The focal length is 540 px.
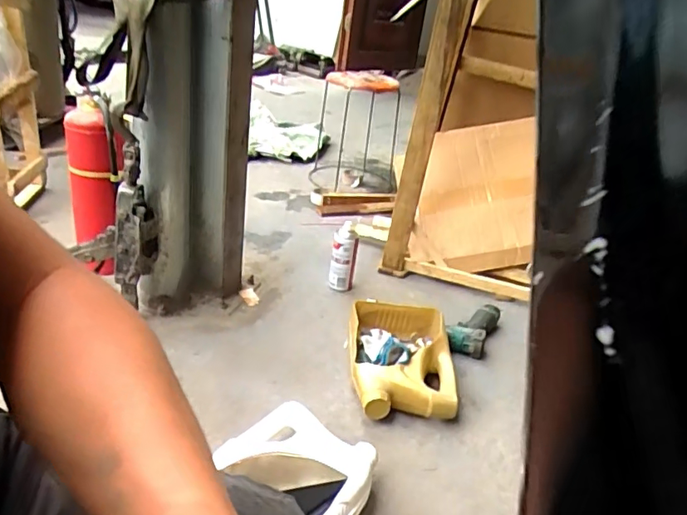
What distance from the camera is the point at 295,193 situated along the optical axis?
77.31 inches

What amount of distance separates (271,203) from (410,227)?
0.605 meters

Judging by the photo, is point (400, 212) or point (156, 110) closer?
point (156, 110)

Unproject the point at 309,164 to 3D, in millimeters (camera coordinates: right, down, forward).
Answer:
(-148, -401, 2319)

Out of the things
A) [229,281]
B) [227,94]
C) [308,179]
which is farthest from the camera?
[308,179]

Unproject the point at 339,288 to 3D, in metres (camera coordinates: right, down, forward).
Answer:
(-0.011, 0.082, 1.412)

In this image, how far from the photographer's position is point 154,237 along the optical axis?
3.652 feet

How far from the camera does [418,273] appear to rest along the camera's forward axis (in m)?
1.524

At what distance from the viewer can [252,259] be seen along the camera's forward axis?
150.3cm

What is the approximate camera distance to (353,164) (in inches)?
98.64

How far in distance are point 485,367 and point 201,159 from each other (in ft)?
2.573

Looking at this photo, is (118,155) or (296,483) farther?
(118,155)

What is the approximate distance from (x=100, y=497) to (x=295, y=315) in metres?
1.045

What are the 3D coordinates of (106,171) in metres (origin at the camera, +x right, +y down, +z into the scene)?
(-0.539, -0.196, 1.218)

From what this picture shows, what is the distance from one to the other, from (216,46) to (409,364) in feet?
2.384

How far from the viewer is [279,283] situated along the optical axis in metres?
1.394

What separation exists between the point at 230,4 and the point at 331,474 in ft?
2.809

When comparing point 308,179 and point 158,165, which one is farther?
point 308,179

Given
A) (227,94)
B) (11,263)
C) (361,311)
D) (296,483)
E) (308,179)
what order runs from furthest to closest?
(308,179) → (361,311) → (227,94) → (296,483) → (11,263)

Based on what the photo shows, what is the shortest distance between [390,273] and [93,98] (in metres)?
0.870

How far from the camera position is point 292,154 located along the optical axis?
7.376 feet

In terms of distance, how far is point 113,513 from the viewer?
233 mm

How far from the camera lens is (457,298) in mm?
1450
